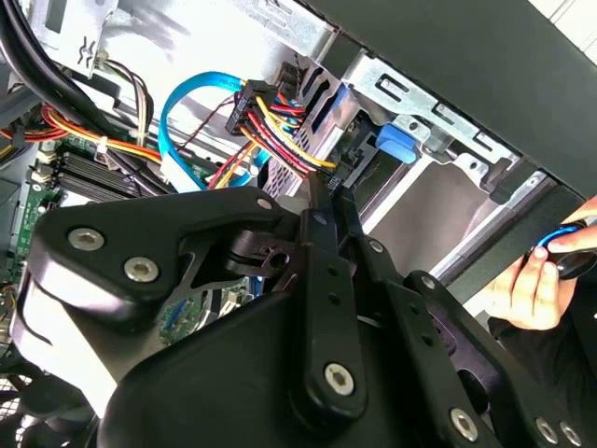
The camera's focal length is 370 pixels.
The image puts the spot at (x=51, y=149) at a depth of 28.2cm.
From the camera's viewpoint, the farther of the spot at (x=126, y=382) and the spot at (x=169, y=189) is the spot at (x=169, y=189).
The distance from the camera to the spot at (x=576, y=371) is 58.7cm.
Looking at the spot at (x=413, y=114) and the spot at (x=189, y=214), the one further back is the spot at (x=413, y=114).
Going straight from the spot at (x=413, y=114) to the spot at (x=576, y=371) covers 66.3cm.
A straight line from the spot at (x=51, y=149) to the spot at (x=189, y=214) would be 25.6cm long.
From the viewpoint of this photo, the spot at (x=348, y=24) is 11.1cm away.
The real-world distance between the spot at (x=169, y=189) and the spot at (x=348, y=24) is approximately 17.5cm.
